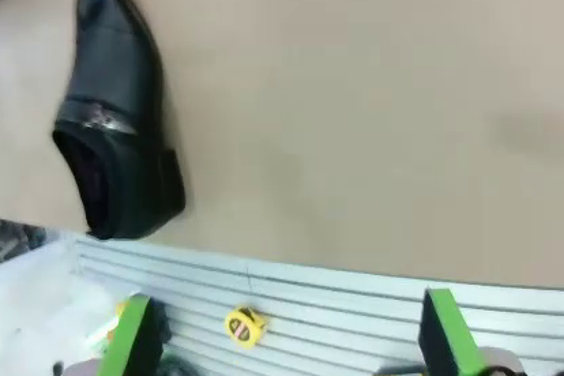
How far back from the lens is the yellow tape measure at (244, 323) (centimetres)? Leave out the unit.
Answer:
69.0
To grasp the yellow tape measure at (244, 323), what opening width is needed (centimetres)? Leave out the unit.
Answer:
5.6
